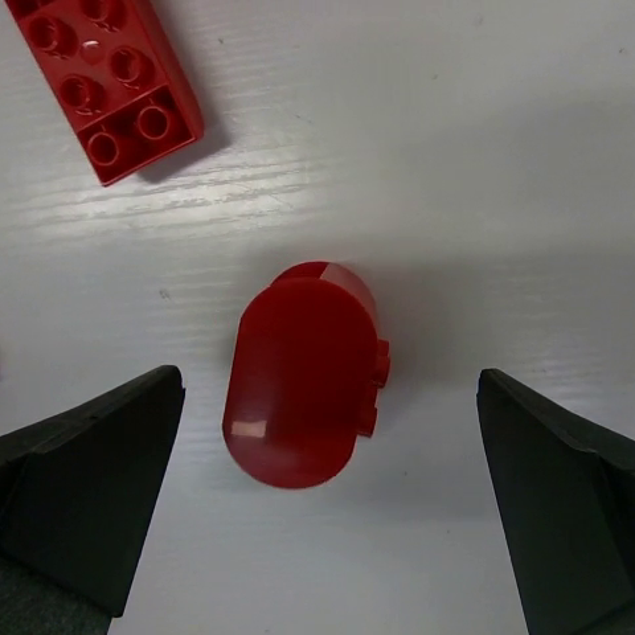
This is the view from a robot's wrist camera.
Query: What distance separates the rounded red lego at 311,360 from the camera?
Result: 5.5 inches
